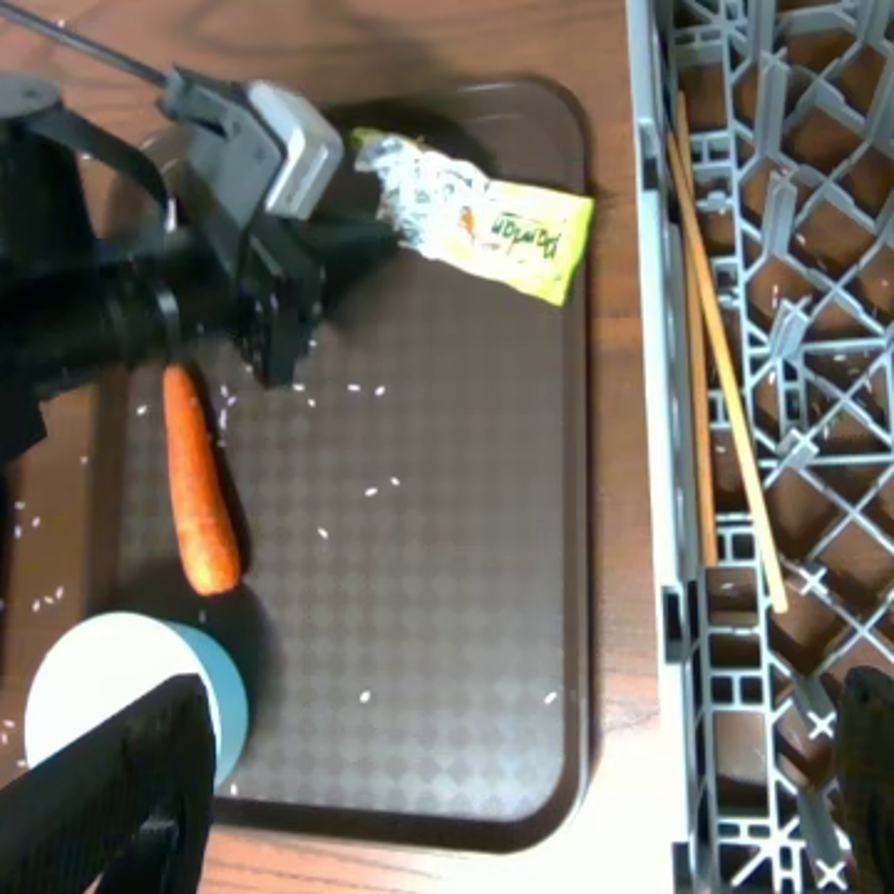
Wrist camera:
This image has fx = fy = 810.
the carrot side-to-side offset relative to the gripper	left by 0.178 meters
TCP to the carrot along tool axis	0.305 meters
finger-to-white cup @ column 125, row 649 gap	0.407 meters
